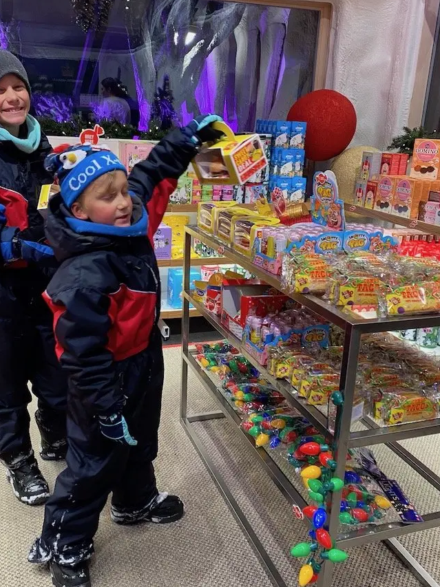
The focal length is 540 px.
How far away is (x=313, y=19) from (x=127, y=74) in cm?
156

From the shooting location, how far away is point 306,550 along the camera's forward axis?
151 centimetres

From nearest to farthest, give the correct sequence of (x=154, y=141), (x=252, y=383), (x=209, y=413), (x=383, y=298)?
(x=383, y=298), (x=252, y=383), (x=209, y=413), (x=154, y=141)

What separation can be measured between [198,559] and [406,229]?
258 cm

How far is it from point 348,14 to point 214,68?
1064mm

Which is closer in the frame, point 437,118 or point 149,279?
point 149,279

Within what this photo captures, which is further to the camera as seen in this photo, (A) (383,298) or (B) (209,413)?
(B) (209,413)

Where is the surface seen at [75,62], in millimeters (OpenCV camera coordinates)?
(-1047, -1669, 3869)

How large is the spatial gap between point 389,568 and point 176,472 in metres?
0.98

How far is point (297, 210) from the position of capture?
220 centimetres

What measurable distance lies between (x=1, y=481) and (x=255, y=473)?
3.75 ft

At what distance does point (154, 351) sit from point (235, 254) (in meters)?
0.50

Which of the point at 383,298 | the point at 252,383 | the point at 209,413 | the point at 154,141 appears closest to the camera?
the point at 383,298

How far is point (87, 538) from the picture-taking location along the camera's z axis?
1840mm

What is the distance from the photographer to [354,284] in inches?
59.0

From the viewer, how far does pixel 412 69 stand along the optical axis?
13.2 ft

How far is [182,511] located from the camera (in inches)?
86.8

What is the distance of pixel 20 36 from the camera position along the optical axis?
370 cm

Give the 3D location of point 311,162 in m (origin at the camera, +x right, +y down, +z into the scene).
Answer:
(0.75, -1.08, 4.43)

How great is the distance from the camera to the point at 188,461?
2.58 meters

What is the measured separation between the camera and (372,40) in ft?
13.4

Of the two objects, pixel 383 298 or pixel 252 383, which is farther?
pixel 252 383

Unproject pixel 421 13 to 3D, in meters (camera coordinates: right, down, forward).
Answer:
(1.45, -2.02, 3.91)
